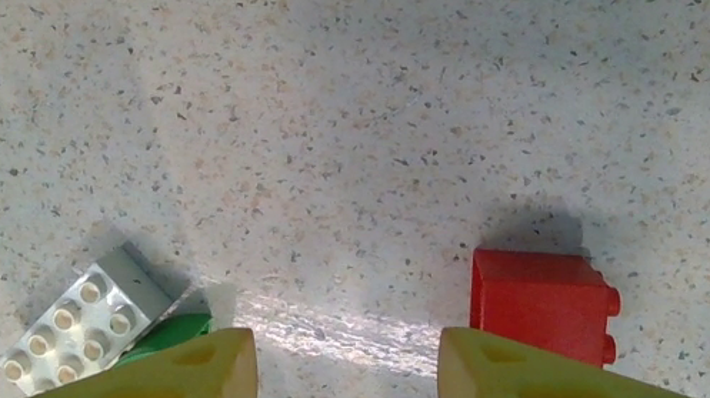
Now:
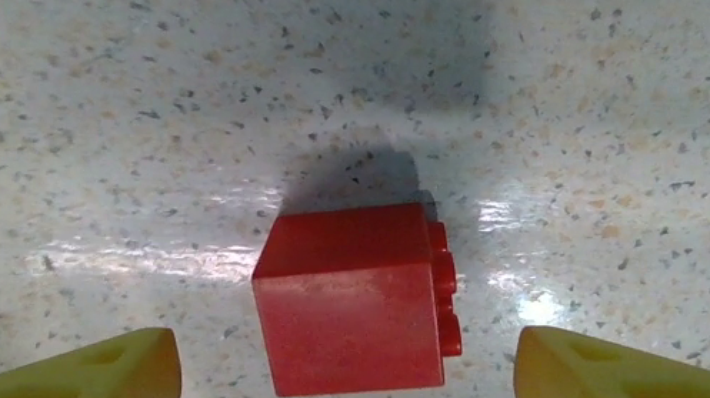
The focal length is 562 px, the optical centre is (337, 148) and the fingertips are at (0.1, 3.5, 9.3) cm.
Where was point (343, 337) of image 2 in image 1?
[537, 334]
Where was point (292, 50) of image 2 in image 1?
[512, 135]
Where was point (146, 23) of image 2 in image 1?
[416, 101]
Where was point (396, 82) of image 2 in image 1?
[579, 168]
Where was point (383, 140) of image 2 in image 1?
[562, 206]
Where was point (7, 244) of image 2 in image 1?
[268, 237]
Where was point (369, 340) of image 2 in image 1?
[554, 340]
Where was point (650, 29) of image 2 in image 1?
out of view
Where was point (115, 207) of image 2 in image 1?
[356, 223]
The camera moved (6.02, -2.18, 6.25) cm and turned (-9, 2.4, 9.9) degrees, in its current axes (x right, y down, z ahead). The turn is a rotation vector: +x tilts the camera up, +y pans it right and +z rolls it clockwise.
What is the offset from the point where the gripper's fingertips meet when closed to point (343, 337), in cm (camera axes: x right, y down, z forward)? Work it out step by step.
Same point in image 1: (537, 334)
Lens distortion: small
With the camera's turn undone = (537, 334) rotated by (9, -2.4, -9.9) degrees = (525, 206)
Shift in x = 525 - 343 = 182 px
Pixels from centre = 525 - 337 = 188 px
Depth = (focal length * move right - pixels from centre * move ahead) / shift = (562 * 6.02 - 188 * 6.25) / 182 = (3383.24 - 1175) / 182 = 2208.24 / 182 = 12.1 cm
Right of the camera = (x - centre x) * depth / focal length = (343 - 337) * 12.1 / 562 = 0.1 cm
Down from the camera = (y - centre y) * depth / focal length = (337 - 148) * 12.1 / 562 = 4.1 cm
Offset = (right, down, depth) - fingertips = (0.1, 4.1, 12.1) - (0.1, 3.5, 9.3) = (0.0, 0.6, 2.8) cm
Between the fingers? no
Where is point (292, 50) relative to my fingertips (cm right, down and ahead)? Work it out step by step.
Same point in image 1: (512, 135)
Lens distortion: small
With the camera's turn undone = (512, 135) rotated by (9, -2.4, -9.9) degrees = (477, 18)
Shift in x = 477 - 292 = 185 px
Pixels from centre = 477 - 337 = 140 px
Depth = (focal length * move right - pixels from centre * move ahead) / shift = (562 * 6.02 - 140 * 6.25) / 185 = (3383.24 - 875) / 185 = 2508.24 / 185 = 13.6 cm
Right of the camera = (x - centre x) * depth / focal length = (292 - 337) * 13.6 / 562 = -1.1 cm
Down from the camera = (y - centre y) * depth / focal length = (50 - 148) * 13.6 / 562 = -2.4 cm
Offset = (right, down, depth) - fingertips = (-1.1, -2.4, 13.6) - (0.1, 3.5, 9.3) = (-1.2, -5.9, 4.3) cm
Between the fingers? no
